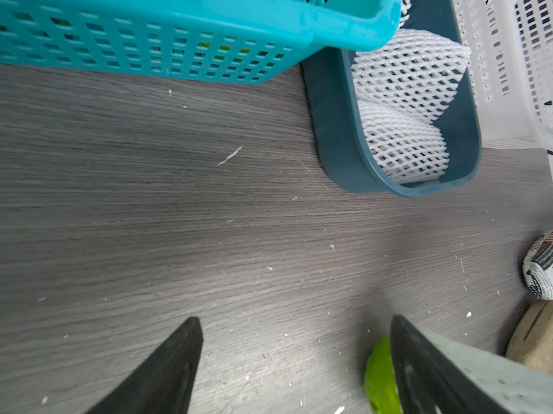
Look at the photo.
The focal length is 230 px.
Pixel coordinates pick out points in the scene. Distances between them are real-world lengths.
how far apart the point at (118, 248) and the point at (446, 65)
29.1 cm
How far off is the point at (91, 106) from whoever took this picture?
14.5 cm
Where along the depth axis is the point at (118, 248), counting from the camera?
14.3 cm
